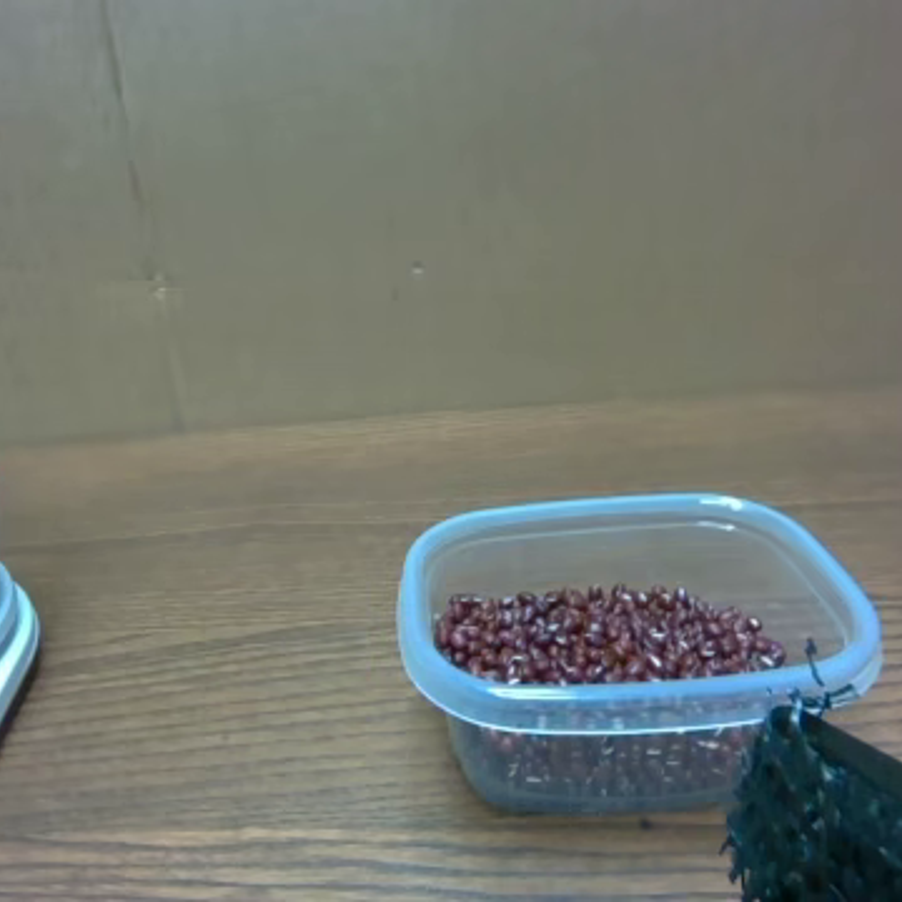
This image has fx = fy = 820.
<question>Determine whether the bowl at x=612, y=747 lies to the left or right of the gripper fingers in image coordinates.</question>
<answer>right</answer>
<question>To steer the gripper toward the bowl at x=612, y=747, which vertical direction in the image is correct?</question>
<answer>down</answer>
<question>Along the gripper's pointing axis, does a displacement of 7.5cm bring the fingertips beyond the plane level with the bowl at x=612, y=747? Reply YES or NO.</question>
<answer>NO</answer>
